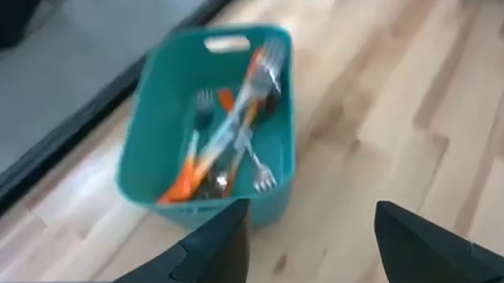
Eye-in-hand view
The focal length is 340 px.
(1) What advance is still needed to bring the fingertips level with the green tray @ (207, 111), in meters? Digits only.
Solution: 0.29
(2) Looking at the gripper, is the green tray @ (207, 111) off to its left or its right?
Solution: left
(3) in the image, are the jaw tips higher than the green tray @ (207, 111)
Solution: no
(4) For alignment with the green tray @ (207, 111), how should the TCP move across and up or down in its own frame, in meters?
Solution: left: 0.10, down: 0.03
